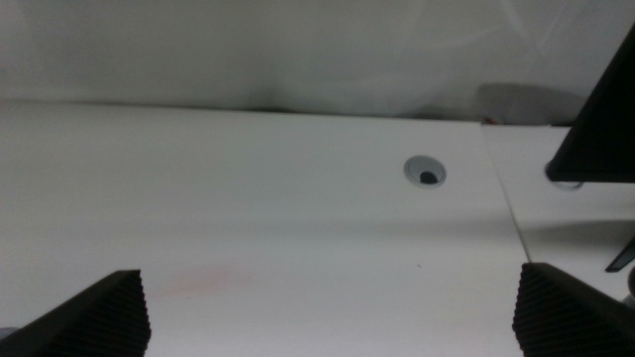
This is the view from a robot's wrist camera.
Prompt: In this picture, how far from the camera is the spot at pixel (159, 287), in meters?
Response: 0.450 meters

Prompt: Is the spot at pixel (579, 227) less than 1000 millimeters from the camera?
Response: Yes

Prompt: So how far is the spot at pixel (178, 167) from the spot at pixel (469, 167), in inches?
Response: 14.8 inches

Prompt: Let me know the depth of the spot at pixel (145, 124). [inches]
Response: 23.3 inches

